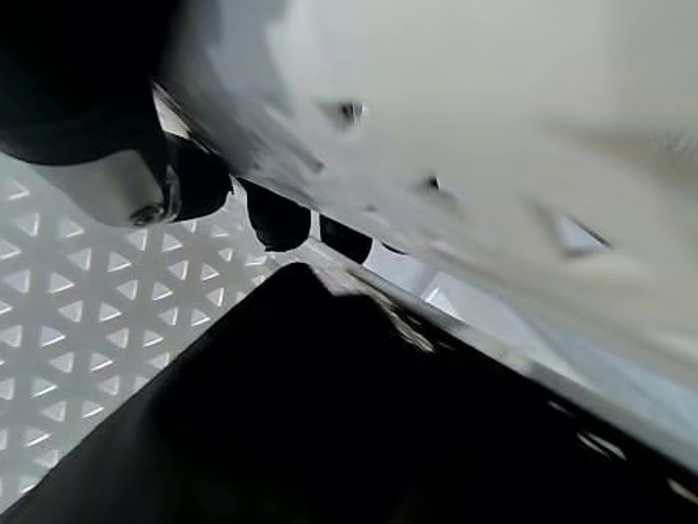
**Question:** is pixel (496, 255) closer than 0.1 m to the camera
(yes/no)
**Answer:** Yes.

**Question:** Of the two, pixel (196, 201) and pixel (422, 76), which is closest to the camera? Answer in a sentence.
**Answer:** For pixel (196, 201) versus pixel (422, 76), closer to the camera is pixel (422, 76).

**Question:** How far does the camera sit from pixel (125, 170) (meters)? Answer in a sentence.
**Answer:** The depth of pixel (125, 170) is 0.072 m.

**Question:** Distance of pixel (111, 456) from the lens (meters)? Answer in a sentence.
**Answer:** Pixel (111, 456) lies at roughly 0.108 m from the camera.

